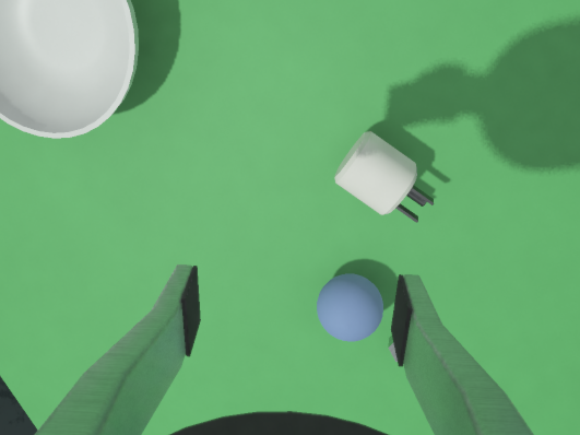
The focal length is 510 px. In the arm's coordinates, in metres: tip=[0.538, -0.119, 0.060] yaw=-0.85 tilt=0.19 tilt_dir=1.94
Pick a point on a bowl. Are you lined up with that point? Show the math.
Bowl: at (38, 30)
Where the gripper would land: (340, 177)
Error right in the image ≈ -0.188 m
Error up in the image ≈ 0.062 m
Image right, in the arm's axes = (cos(yaw), sin(yaw)) = (cos(-0.85), sin(-0.85)) = (0.660, -0.751)
Image up, in the arm's axes = (-sin(yaw), cos(yaw)) = (0.751, 0.660)
Move = error right × image right + error up × image up = -0.188 × (0.660, -0.751) + 0.062 × (0.751, 0.660) = (-0.078, 0.182) m
New position = tip + move = (0.538, -0.119) + (-0.078, 0.182) = (0.460, 0.063) m
Length of the move = √((-0.078)² + 0.182²) = 0.198 m
Lined up (within 0.02 m)? 0.198 ≥ 0.02, so no
